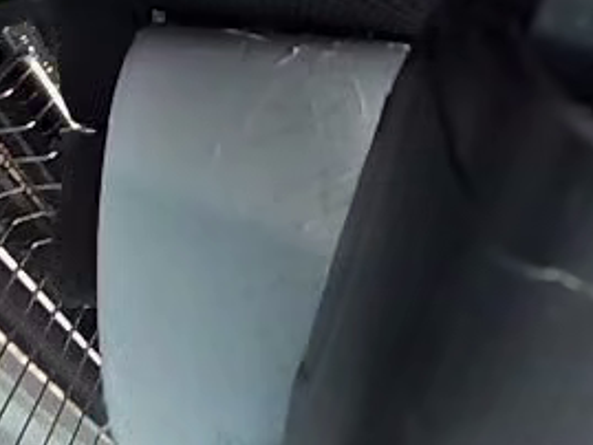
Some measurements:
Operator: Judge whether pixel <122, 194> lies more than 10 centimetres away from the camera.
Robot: no
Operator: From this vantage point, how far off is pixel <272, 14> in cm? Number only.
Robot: 8.8
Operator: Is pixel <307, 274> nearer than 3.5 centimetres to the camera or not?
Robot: no
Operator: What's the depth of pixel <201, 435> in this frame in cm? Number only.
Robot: 9.2
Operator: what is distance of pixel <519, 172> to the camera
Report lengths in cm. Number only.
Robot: 4.3
